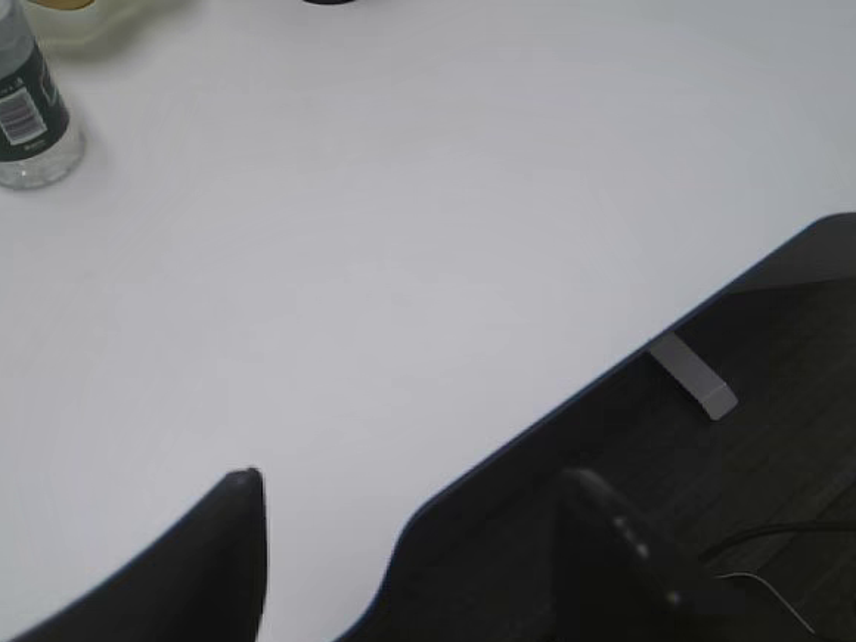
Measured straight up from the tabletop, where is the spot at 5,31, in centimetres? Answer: ~9.9 centimetres
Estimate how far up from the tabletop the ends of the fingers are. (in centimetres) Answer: ~20.7 centimetres
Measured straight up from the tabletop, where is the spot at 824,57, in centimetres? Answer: ~0.0 centimetres
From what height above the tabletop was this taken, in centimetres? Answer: ~32.6 centimetres
